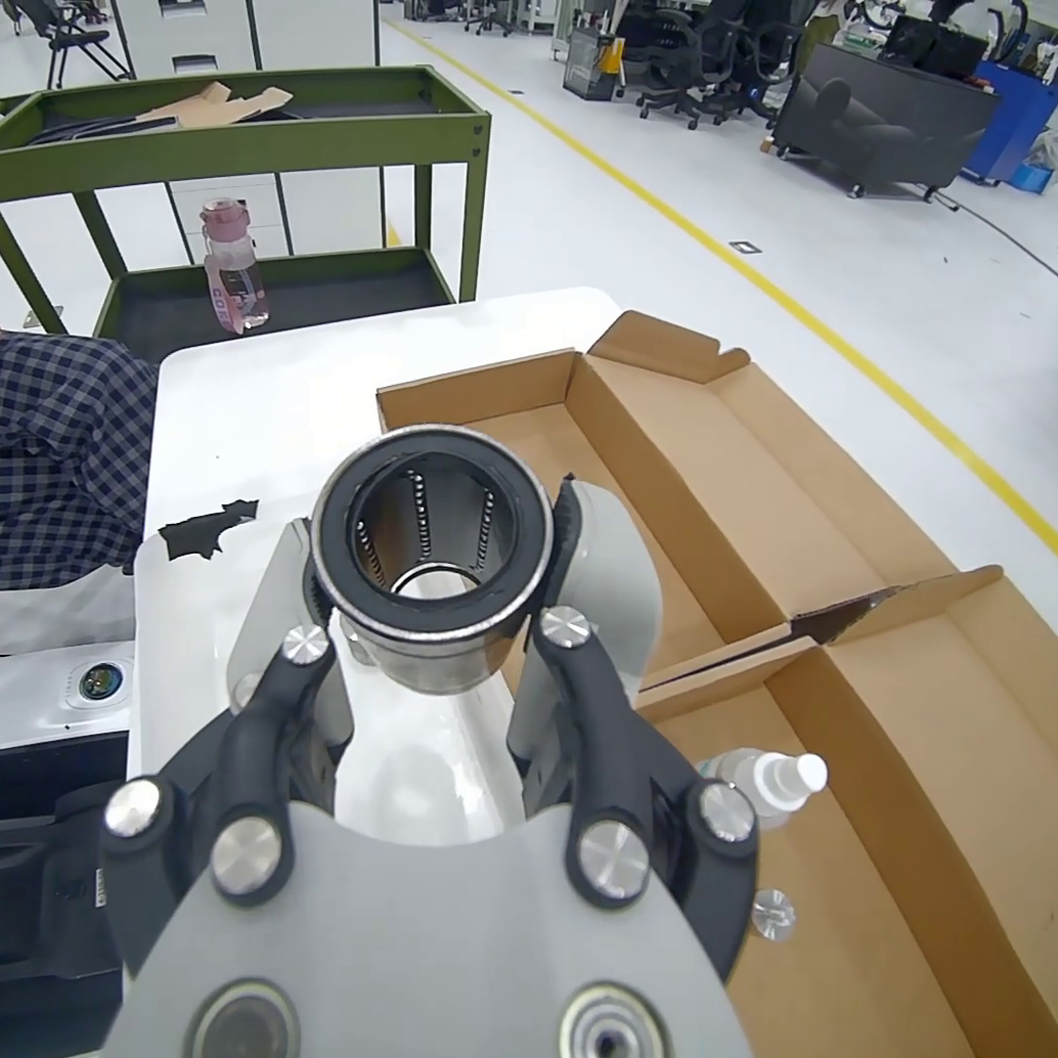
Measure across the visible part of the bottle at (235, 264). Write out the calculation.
Physical size ≈ 8.7 cm
Edges: (207, 270), (256, 260)
Apparent size = √((256 - 207)² + (270 - 260)²) = 50 px
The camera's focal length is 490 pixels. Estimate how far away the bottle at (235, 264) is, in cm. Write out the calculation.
Distance = focal length · physical size / apparent size = 490 · 8.7 / 50 = 85.3 cm
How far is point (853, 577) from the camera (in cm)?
41.0
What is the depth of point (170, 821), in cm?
6.4
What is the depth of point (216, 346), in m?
0.59
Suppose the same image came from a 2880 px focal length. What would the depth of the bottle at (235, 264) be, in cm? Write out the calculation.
Distance = focal length · physical size / apparent size = 2880 · 8.7 / 50 = 501.1 cm
